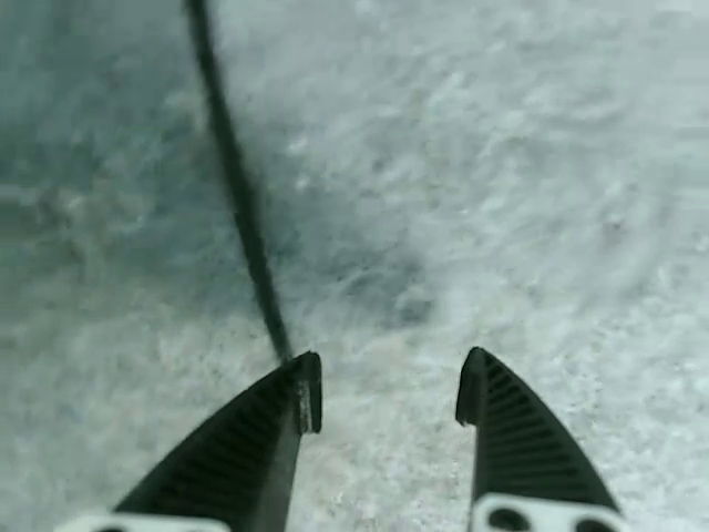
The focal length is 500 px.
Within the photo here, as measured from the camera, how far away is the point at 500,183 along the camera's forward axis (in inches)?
5.12

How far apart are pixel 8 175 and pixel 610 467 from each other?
0.612ft

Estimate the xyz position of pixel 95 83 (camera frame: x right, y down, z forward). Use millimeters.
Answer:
(-66, -45, 122)

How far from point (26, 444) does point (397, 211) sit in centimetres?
12.9

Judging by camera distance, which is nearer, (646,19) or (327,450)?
(646,19)

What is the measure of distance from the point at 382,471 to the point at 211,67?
0.122 metres

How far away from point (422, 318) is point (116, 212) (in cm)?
8.6

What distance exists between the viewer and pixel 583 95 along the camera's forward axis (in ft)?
0.415

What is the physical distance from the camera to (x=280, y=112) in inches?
4.92

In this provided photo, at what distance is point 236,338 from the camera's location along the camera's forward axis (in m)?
0.139

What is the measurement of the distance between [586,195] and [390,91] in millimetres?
58

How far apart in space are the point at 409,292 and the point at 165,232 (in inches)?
2.62

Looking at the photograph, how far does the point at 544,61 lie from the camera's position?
124 mm

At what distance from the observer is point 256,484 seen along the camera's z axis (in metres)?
0.084

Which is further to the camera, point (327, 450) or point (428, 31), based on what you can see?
point (327, 450)

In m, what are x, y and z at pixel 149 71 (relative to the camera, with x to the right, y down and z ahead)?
(-0.053, -0.047, 0.122)

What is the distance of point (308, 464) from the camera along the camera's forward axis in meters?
0.150

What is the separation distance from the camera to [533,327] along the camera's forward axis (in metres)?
0.139

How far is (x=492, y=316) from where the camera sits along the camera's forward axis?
0.138 meters

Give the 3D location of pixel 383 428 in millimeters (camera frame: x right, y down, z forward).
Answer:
(5, 48, 147)

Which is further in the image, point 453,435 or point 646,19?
point 453,435
